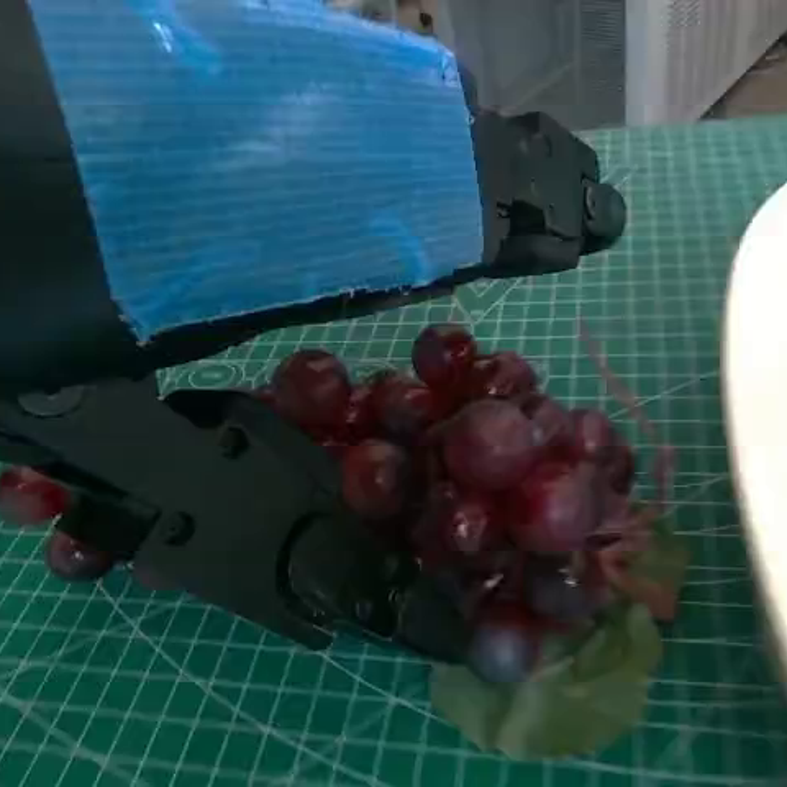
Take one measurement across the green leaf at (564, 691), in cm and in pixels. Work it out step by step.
Actual span ≈ 4.7 cm
Edge pixels: (460, 727), (658, 660)
Span in pixels = √((658 - 460)² + (727 - 660)²) = 209 px
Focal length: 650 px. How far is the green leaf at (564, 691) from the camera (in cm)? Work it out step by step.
Depth = focal length × actual span / span in pixels = 650 × 4.7 / 209 = 14.6 cm
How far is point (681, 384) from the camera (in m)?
0.208
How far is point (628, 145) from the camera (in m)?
0.336
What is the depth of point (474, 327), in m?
0.246
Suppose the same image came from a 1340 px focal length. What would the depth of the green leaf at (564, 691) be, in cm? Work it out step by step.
Depth = focal length × actual span / span in pixels = 1340 × 4.7 / 209 = 30.1 cm
